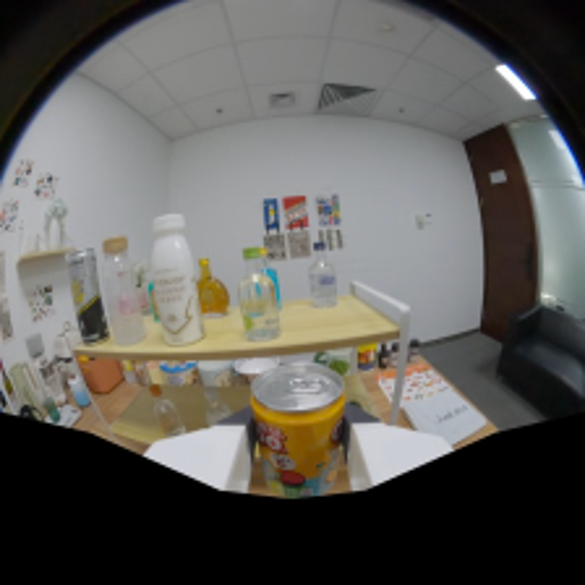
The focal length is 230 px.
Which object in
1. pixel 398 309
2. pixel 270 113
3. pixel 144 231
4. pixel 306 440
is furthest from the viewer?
pixel 270 113

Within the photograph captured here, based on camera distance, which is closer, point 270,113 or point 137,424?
point 137,424

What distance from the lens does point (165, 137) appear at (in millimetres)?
1637

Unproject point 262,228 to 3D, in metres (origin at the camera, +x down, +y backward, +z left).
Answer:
(-0.590, -1.982, 0.271)

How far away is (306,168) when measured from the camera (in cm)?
188.9

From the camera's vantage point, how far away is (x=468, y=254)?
6.783 ft

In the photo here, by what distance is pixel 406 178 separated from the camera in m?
1.907

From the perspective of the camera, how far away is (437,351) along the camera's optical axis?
2111 mm

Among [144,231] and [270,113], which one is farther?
[270,113]

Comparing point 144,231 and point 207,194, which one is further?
point 207,194

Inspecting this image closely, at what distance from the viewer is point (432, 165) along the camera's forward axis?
1.870 metres

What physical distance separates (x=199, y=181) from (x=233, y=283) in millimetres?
1064

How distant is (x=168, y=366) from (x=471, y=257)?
2999 mm

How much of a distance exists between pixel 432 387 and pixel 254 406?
2.173ft

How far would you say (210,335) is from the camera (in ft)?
0.859

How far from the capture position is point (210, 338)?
0.827ft

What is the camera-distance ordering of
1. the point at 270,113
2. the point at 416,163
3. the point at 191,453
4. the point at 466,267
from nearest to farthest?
1. the point at 191,453
2. the point at 270,113
3. the point at 416,163
4. the point at 466,267

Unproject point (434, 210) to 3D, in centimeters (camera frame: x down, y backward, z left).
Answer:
(-89.7, -196.8, -151.7)

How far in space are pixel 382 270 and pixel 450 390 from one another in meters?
1.720

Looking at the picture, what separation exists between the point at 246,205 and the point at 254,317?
6.378ft

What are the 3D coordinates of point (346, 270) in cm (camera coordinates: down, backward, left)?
(-22.0, -206.5, -49.3)

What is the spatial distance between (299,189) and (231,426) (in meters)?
2.099

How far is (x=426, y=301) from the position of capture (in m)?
2.152
